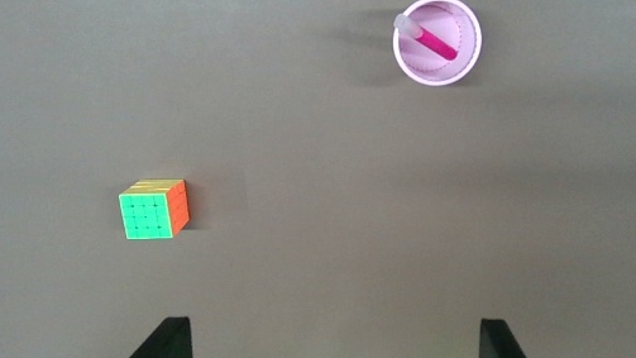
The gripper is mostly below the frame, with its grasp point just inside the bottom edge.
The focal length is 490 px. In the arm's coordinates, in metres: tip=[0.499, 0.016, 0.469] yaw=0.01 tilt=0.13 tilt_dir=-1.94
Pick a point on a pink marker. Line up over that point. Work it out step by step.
Pink marker: at (406, 25)
Going straight down, the gripper lands at: (376, 137)
Gap right in the image ~ 0.036 m
Gap up in the image ~ 0.129 m
Image right, in the arm's axes = (cos(yaw), sin(yaw)) = (cos(0.01), sin(0.01)) = (1.000, 0.010)
Image up, in the arm's axes = (-sin(yaw), cos(yaw)) = (-0.010, 1.000)
Move = gap right * image right + gap up * image up = 0.036 * (1.000, 0.010) + 0.129 * (-0.010, 1.000) = (0.035, 0.129) m
Goal = tip + move = (0.499, 0.016) + (0.035, 0.129) = (0.534, 0.145) m
Length of the move = sqrt(0.035**2 + 0.129**2) = 0.134 m
Lined up to begin with (within 0.02 m)? 0.134 >= 0.02, so no
